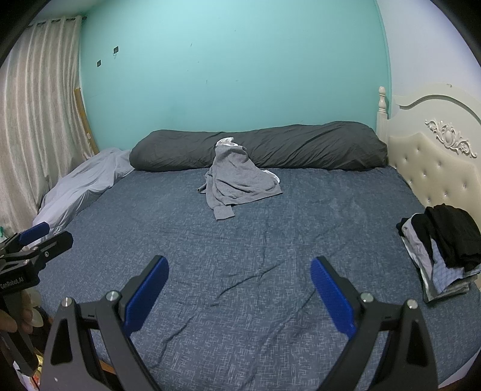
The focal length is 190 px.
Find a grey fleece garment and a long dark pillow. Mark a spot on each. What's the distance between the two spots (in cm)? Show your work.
Grey fleece garment: at (234, 181), depth ~ 91.2 cm
Long dark pillow: at (339, 144), depth ~ 95.2 cm
Gap across the image ~ 67.5 cm
Depth gap = 95.2 - 91.2 = 4.0 cm
Straight-line distance = sqrt(gap across the image**2 + depth gap**2) = sqrt(67.5**2 + 4.0**2) = 67.6 cm
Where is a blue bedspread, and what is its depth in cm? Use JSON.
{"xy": [237, 316], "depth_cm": 41.0}
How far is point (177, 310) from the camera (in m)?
0.43
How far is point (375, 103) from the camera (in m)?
0.94
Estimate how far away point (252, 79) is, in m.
1.07
